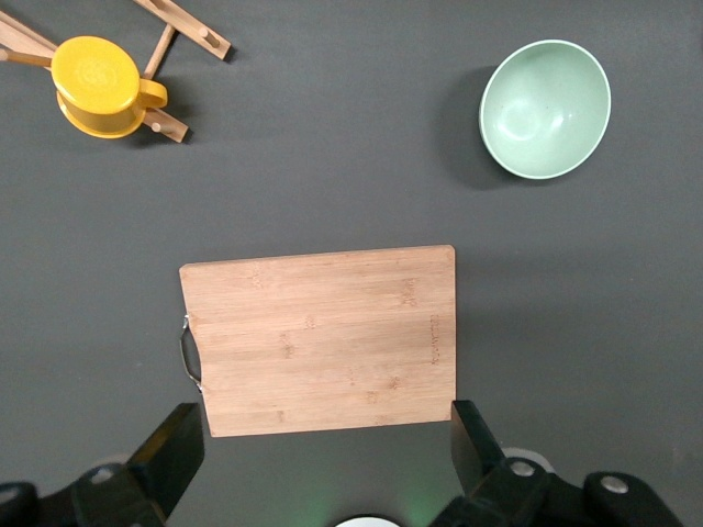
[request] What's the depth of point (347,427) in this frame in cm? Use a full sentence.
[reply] The camera is separated from point (347,427) by 57.0 cm.
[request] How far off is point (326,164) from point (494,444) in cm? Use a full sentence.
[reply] Between point (494,444) and point (326,164), the distance is 41.6 cm.
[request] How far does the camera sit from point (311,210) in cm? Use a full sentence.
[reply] In this image, the depth of point (311,210) is roughly 50.5 cm.
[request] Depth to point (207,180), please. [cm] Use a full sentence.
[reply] Point (207,180) has a depth from the camera of 49.3 cm.
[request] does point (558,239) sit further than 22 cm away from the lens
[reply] yes
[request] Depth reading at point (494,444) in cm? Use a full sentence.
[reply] The camera depth at point (494,444) is 11.9 cm.
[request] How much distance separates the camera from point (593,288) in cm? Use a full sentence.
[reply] From the lens, point (593,288) is about 53.8 cm away.
